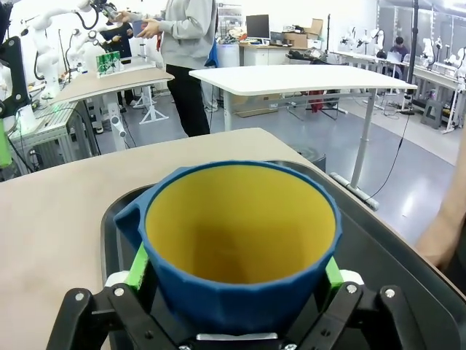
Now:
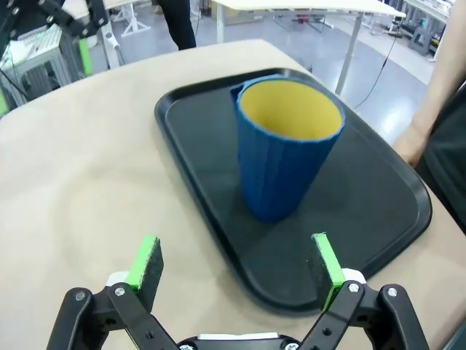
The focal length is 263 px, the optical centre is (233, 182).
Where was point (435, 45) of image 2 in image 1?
[447, 115]
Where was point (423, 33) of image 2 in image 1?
[434, 105]
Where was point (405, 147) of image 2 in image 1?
[433, 246]
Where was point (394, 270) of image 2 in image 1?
out of view
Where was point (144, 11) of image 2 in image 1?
[163, 99]
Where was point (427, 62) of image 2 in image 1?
[440, 134]
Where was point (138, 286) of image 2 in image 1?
on the gripper
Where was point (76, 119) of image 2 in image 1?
[35, 212]
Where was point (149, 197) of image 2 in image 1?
hidden
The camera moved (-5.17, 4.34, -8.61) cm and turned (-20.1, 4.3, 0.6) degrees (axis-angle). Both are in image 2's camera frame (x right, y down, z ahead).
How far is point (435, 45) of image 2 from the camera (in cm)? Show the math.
Same point in image 1: (447, 115)
Lens distortion: too large to triangulate
Estimated depth ~ 304.3 cm
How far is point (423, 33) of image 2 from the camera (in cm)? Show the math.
Same point in image 1: (434, 105)
Lens distortion: too large to triangulate
Estimated depth ~ 293.6 cm
